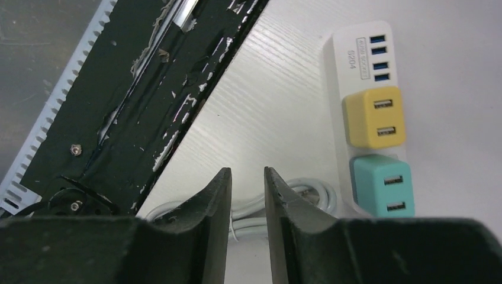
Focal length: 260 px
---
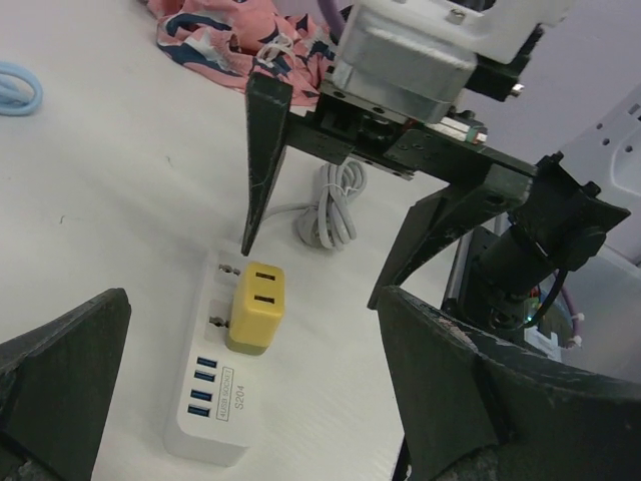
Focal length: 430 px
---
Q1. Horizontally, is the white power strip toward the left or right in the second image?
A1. left

